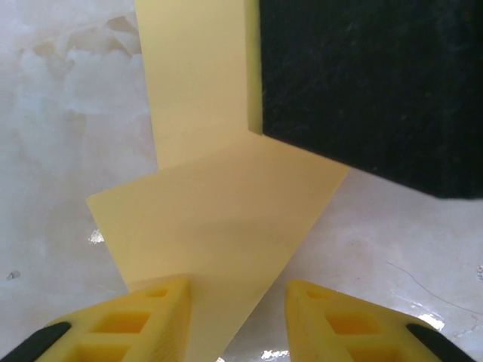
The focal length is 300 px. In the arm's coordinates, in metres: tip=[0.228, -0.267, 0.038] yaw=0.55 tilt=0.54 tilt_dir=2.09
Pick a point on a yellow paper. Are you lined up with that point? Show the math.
Yellow paper: pixel (242, 229)
Going straight down, the gripper lands at: (237, 271)
Error right in the image ≈ 0.002 m
Error up in the image ≈ 0.019 m
Image right, in the arm's axes = (cos(yaw), sin(yaw)) = (cos(0.55), sin(0.55)) = (0.853, 0.523)
Image up, in the arm's axes = (-sin(yaw), cos(yaw)) = (-0.523, 0.853)
Move = error right * image right + error up * image up = 0.002 * (0.853, 0.523) + 0.019 * (-0.523, 0.853) = (-0.008, 0.017) m
Goal = tip + move = (0.228, -0.267) + (-0.008, 0.017) = (0.220, -0.250) m
Length of the move = sqrt((-0.008)^2 + 0.017^2) = 0.019 m
Lined up (within 0.02 m)? 0.019 < 0.02, so yes
